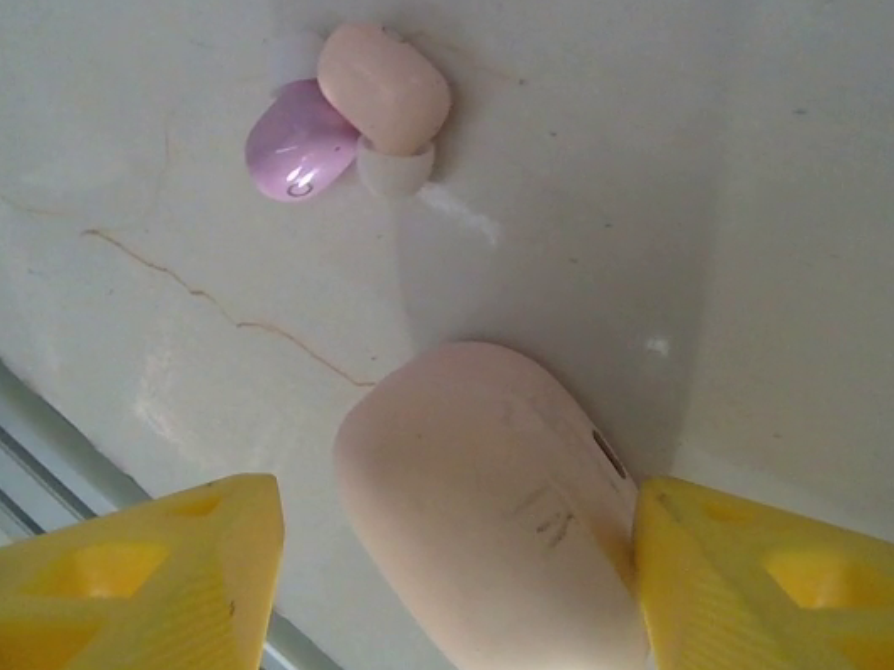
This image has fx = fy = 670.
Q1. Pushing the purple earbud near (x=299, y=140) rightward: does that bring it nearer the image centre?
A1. Yes.

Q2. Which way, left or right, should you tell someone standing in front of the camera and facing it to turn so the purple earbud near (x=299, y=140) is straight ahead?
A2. Right.

